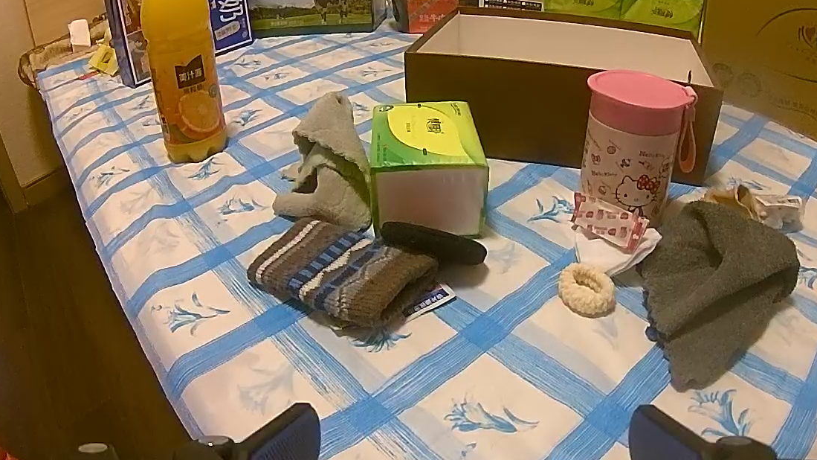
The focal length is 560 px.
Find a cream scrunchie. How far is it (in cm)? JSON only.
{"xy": [586, 290], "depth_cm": 42.7}
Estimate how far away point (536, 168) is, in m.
0.596
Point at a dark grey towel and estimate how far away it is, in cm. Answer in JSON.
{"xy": [719, 273], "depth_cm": 38.2}
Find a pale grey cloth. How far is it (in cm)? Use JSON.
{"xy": [331, 189], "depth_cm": 48.9}
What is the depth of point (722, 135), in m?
0.691
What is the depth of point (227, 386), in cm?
36.2
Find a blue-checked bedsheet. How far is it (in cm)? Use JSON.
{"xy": [475, 424], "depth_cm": 34.8}
